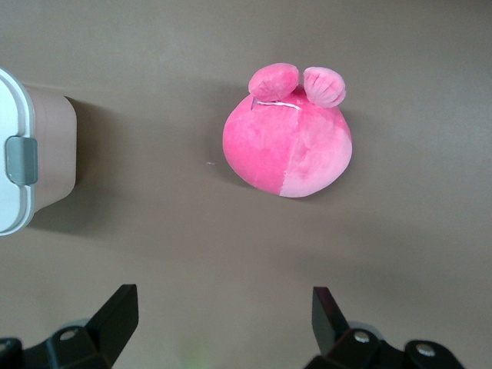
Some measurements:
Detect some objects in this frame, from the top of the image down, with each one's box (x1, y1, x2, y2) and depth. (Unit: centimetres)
- pink plush toy: [223, 63, 352, 198]; 37.4 cm
- white plastic container: [0, 68, 76, 236]; 40.9 cm

